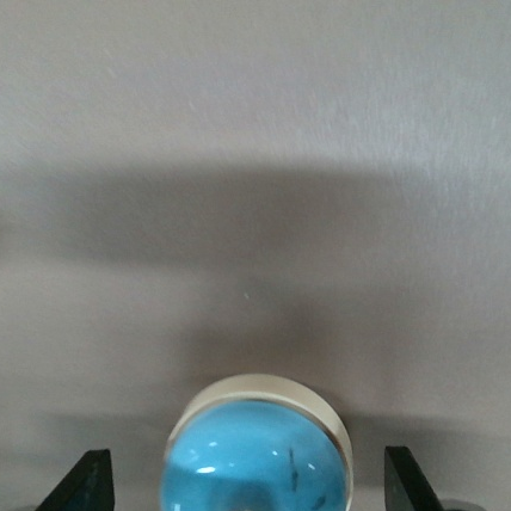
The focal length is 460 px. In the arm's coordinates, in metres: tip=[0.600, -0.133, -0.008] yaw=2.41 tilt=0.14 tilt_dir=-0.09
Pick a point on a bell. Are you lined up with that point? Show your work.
Bell: pixel (258, 472)
Going straight down, the gripper lands at: (247, 456)
Offset right in the image ≈ 0.008 m
Offset up in the image ≈ 0.015 m, ignoring height (the point only appears below the landing spot because of the viewpoint)
Image right, in the arm's axes = (cos(yaw), sin(yaw)) = (cos(2.41), sin(2.41)) = (-0.744, 0.668)
Image up, in the arm's axes = (-sin(yaw), cos(yaw)) = (-0.668, -0.744)
Move = offset right × image right + offset up × image up = 0.008 × (-0.744, 0.668) + 0.015 × (-0.668, -0.744) = (-0.016, -0.006) m
New position = tip + move = (0.600, -0.133) + (-0.016, -0.006) = (0.584, -0.139) m
Length of the move = √((-0.016)² + (-0.006)²) = 0.017 m
Lined up (within 0.02 m)? 0.017 < 0.02, so yes
